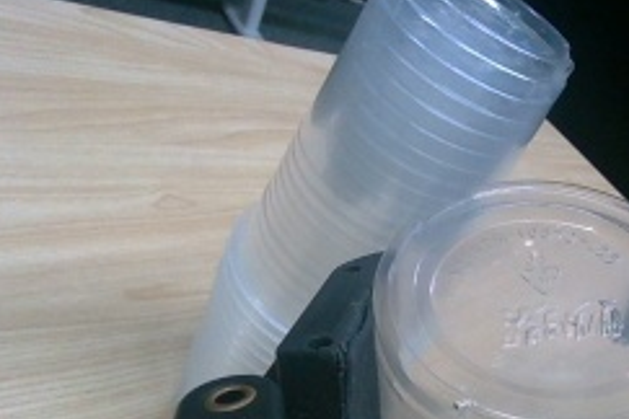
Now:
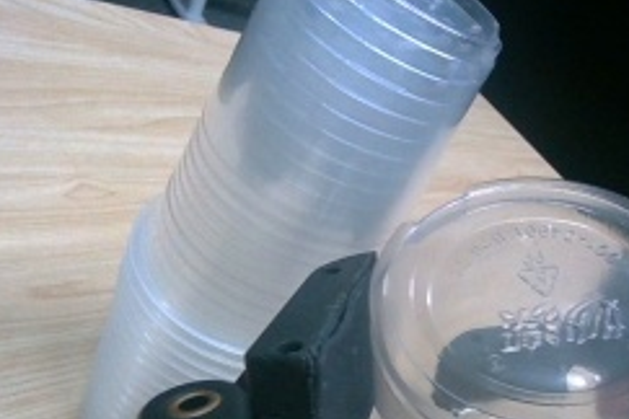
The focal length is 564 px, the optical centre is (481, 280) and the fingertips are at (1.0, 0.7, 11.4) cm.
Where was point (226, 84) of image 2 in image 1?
[320, 105]
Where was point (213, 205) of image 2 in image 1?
[306, 213]
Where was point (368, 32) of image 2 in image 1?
[452, 56]
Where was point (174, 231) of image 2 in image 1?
[269, 236]
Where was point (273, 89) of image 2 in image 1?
[366, 110]
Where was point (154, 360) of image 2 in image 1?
[245, 354]
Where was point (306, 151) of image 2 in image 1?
[393, 165]
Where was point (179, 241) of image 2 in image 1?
[273, 245]
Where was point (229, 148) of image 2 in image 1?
[323, 163]
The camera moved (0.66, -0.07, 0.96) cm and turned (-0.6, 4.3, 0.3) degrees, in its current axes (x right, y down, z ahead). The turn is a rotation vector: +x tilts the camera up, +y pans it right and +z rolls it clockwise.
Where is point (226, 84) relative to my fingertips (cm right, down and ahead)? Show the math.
Same point in image 1: (320, 105)
Lens distortion: small
Without the rotation = (320, 105) rotated by (0.6, -4.3, -0.3) degrees = (272, 95)
Disparity in x = 272 − 226 = 46 px
Pixels from centre = 272 − 481 = -209 px
Depth = (focal length × move right − pixels from centre × move ahead) ÷ disparity = (564 × 0.66 − (-209) × 0.96) ÷ 46 = (372.24 − (-200.64)) ÷ 46 = 572.88 ÷ 46 = 12.5 cm
Right of the camera = (x − centre x) × depth ÷ focal length = (226 − 481) × 12.5 ÷ 564 = -5.7 cm
Down from the camera = (y − centre y) × depth ÷ focal length = (84 − 280) × 12.5 ÷ 564 = -4.3 cm
Offset = (right, down, depth) − fingertips = (-5.7, -4.3, 12.5) − (1.0, 0.7, 11.4) = (-6.7, -5.0, 1.1) cm
Between the fingers? no
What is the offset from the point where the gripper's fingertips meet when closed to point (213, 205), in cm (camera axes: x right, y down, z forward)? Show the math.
Same point in image 1: (306, 213)
Lens distortion: small
Without the rotation = (306, 213) rotated by (0.6, -4.3, -0.3) degrees = (258, 206)
Disparity in x = 258 − 213 = 45 px
Pixels from centre = 258 − 481 = -223 px
Depth = (focal length × move right − pixels from centre × move ahead) ÷ disparity = (564 × 0.66 − (-223) × 0.96) ÷ 45 = (372.24 − (-214.08)) ÷ 45 = 586.32 ÷ 45 = 13.0 cm
Right of the camera = (x − centre x) × depth ÷ focal length = (213 − 481) × 13.0 ÷ 564 = -6.2 cm
Down from the camera = (y − centre y) × depth ÷ focal length = (205 − 280) × 13.0 ÷ 564 = -1.7 cm
Offset = (right, down, depth) − fingertips = (-6.2, -1.7, 13.0) − (1.0, 0.7, 11.4) = (-7.2, -2.4, 1.6) cm
Between the fingers? no
